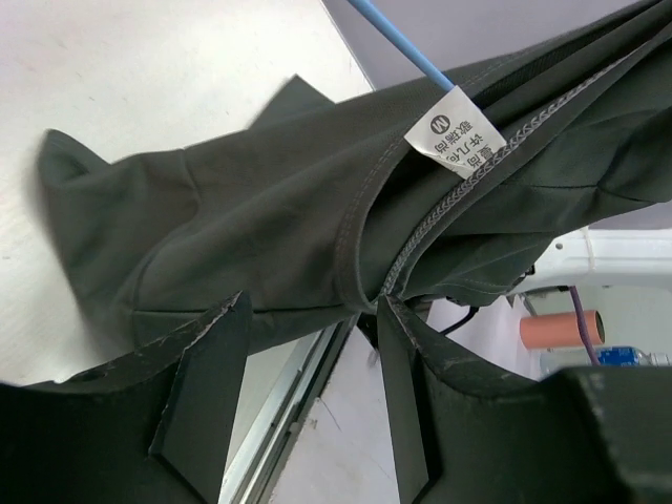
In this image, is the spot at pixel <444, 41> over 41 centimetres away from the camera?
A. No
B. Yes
B
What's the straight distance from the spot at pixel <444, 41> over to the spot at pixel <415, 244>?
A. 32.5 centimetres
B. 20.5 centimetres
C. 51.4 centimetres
C
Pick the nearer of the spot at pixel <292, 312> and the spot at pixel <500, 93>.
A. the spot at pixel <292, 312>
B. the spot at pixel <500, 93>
B
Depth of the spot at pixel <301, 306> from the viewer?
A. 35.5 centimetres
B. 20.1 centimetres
B
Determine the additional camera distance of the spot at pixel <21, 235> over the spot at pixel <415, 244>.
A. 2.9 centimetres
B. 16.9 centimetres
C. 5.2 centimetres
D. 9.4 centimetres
C
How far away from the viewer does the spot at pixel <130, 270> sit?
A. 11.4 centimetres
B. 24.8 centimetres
B
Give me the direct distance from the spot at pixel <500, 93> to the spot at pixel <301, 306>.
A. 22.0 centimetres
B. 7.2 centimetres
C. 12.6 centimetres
C
